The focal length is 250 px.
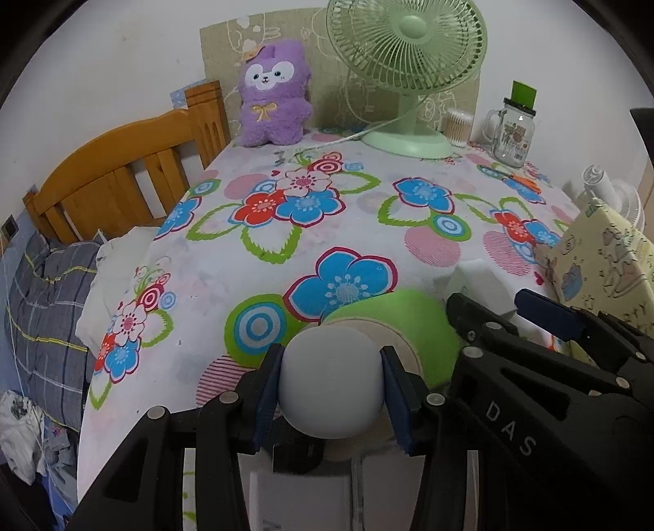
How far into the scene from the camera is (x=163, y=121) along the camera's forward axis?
1.199ft

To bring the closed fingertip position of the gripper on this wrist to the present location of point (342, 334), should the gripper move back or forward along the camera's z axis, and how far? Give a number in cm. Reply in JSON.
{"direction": "back", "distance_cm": 1.8}

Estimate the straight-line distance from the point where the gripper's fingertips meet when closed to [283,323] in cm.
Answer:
4.8

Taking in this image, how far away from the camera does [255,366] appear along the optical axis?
14.7cm

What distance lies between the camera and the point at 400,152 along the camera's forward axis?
1.144ft

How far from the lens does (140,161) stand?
44.2cm

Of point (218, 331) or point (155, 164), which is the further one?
point (155, 164)

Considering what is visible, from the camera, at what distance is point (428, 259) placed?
201 millimetres

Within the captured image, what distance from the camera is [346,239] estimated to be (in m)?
0.22

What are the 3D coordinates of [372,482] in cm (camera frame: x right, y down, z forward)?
(2.3, 10.4, 10.2)

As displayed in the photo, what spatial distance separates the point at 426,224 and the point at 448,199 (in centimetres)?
7.0

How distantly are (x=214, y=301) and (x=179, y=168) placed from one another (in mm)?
495

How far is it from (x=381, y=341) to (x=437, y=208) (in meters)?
0.19

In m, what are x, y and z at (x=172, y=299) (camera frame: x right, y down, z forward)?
(-0.131, 0.012, 0.180)

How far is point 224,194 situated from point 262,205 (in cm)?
6.9

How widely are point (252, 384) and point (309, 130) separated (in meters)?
0.50

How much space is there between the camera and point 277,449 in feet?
0.35

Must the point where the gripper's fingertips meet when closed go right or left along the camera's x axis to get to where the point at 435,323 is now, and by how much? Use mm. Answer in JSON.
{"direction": "right", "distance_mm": 70}

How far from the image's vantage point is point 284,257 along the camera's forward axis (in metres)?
0.21

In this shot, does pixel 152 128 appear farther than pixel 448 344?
Yes

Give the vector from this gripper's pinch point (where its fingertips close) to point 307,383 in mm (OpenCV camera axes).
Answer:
(-9, 5, -33)

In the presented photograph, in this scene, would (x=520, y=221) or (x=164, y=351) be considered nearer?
(x=164, y=351)

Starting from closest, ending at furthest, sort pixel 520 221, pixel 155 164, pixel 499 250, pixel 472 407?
pixel 472 407 < pixel 499 250 < pixel 520 221 < pixel 155 164

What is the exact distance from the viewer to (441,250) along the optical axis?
209 mm

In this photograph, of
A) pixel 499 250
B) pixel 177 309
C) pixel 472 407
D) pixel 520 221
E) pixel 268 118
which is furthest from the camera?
pixel 268 118

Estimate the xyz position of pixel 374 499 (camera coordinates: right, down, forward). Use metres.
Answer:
(0.024, 0.113, 0.095)

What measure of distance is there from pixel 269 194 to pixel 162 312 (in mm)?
179
